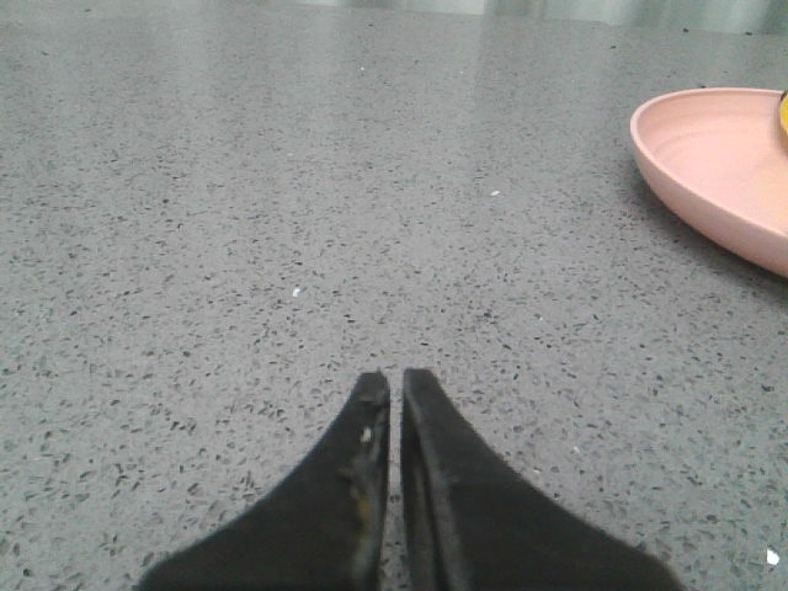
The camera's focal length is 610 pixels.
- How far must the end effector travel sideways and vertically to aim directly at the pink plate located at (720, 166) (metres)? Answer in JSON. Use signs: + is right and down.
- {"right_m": 0.172, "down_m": -0.011}
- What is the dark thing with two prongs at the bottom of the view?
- It looks like the robot's gripper, with its two fingers pointing forward.
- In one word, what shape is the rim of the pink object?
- Round
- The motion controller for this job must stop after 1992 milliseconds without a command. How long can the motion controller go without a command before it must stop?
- 1992 milliseconds
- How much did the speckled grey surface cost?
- I can't tell its price from a photo.
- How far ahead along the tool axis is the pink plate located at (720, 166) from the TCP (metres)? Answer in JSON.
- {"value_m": 0.216}
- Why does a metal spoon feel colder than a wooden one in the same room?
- Metal conducts heat away from your hand faster than wood does.
